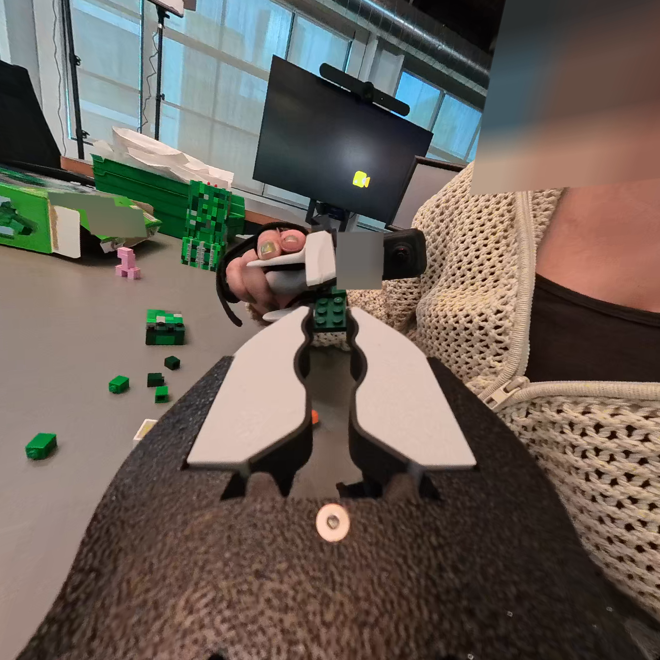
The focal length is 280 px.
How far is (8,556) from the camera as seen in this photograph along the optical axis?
0.11m

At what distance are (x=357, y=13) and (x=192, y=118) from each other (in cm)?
219.5

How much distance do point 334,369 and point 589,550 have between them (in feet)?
0.77

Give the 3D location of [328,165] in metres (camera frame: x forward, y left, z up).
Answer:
(2.748, 0.012, 1.633)

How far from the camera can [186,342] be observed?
28.9 cm

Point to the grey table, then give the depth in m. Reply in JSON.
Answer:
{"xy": [71, 321], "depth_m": 0.265}

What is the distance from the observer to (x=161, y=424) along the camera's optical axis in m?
0.07

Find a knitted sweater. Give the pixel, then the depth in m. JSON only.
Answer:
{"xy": [500, 321], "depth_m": 0.209}

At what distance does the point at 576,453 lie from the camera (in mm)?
165

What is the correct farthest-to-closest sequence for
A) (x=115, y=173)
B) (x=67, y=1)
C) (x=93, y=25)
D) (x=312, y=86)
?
(x=93, y=25) > (x=312, y=86) > (x=67, y=1) > (x=115, y=173)

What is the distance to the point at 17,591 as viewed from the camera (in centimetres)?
10.5

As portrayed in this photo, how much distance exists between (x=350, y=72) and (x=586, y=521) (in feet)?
15.75

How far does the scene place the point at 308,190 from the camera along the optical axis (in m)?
2.81

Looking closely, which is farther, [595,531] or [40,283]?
[40,283]

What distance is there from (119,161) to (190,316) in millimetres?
546

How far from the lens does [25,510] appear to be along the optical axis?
0.13 metres

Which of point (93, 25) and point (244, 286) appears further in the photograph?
point (93, 25)

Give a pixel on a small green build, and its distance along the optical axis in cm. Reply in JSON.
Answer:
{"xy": [165, 327], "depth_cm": 27.1}

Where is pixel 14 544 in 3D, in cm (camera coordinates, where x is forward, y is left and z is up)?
(11.6, 13.3, -9.0)

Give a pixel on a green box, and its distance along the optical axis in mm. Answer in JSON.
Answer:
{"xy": [25, 221], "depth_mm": 359}

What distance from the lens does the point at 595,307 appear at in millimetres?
191
